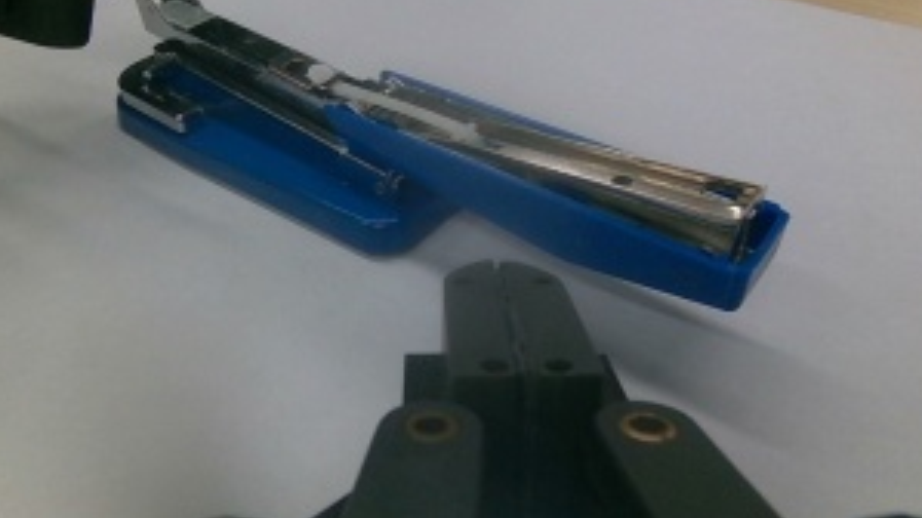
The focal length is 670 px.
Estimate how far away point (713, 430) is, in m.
0.139
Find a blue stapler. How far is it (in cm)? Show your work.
Location: (368, 155)
Opposite edges: (413, 246), (465, 97)
Size in pixels = √((465 - 413)² + (246 - 97)²) = 158 px
Real size ≈ 4.1 cm
Distance = focal length × real size / size in pixels = 670 × 4.1 / 158 = 17.4 cm
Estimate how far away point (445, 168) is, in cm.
16.2
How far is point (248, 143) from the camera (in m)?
0.205
